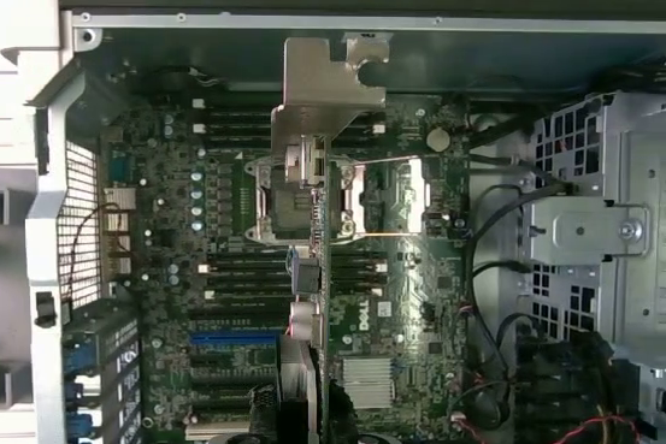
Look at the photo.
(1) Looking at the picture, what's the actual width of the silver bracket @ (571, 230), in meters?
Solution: 0.048 m.
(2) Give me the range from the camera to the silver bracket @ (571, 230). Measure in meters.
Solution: 0.333 m.
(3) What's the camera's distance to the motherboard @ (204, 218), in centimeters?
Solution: 40.1 cm.
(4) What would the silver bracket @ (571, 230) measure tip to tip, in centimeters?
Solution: 8.6 cm.
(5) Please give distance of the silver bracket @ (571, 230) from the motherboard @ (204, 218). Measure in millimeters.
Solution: 279 mm.
